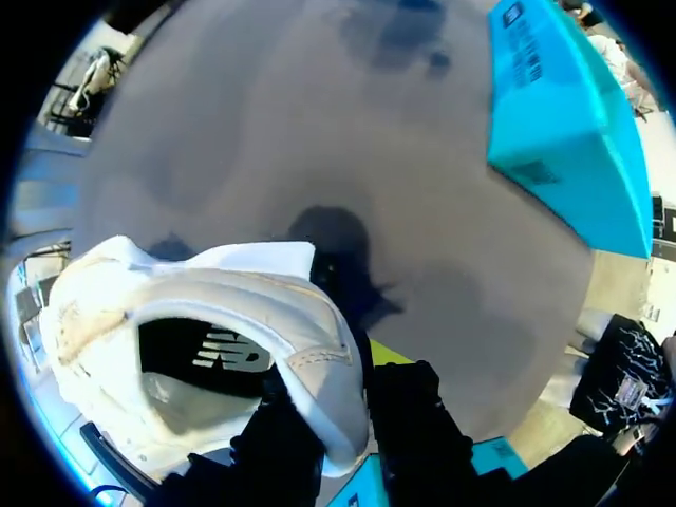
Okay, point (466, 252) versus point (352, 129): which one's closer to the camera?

point (352, 129)

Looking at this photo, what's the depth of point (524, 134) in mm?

126

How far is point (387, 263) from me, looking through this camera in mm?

194

